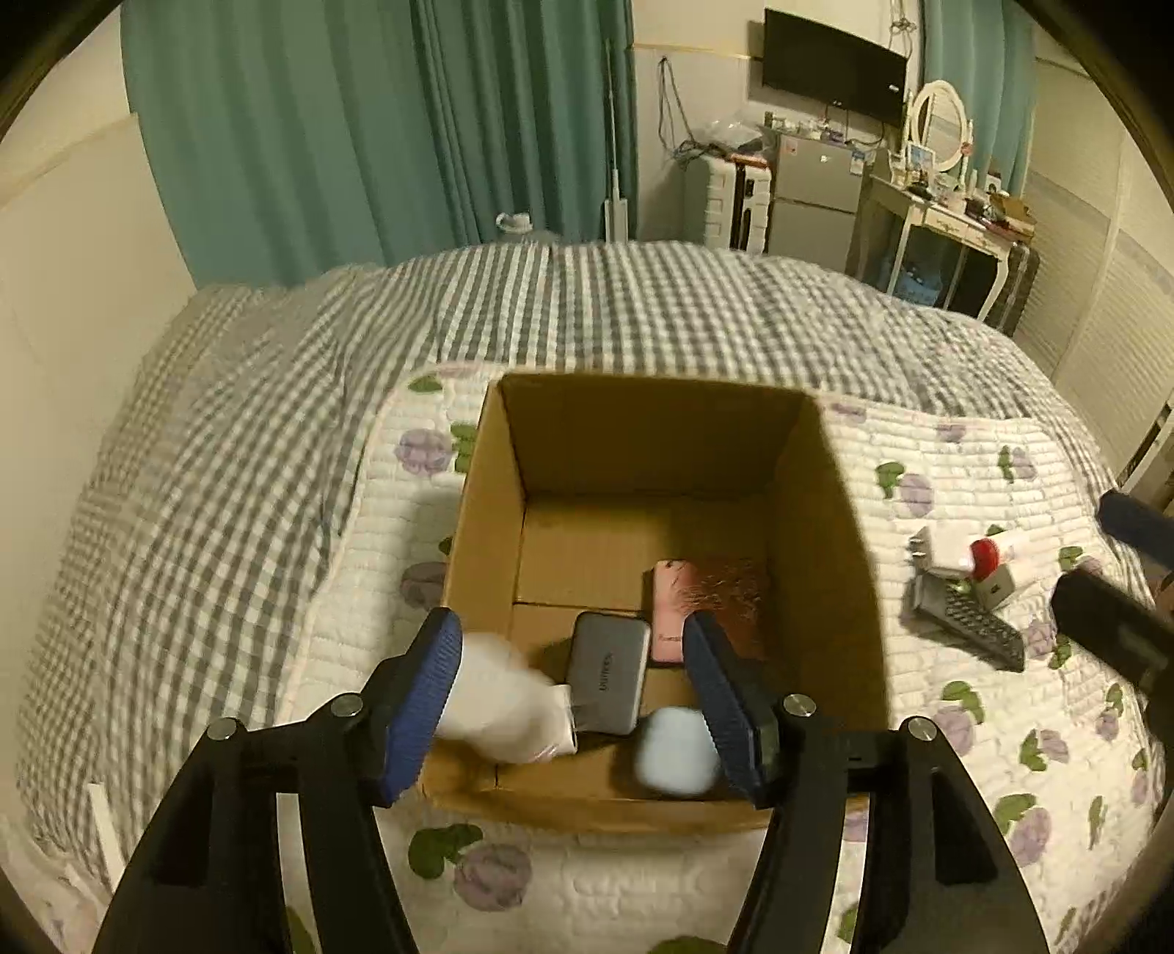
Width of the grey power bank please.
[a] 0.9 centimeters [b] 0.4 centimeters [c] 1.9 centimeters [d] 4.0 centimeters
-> [d] 4.0 centimeters
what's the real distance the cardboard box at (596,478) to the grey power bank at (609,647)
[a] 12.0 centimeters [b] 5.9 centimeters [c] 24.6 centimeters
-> [a] 12.0 centimeters
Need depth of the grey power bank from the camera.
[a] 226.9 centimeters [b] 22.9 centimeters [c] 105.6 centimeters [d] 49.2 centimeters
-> [b] 22.9 centimeters
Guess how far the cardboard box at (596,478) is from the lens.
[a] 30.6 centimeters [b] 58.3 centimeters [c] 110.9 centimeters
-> [a] 30.6 centimeters
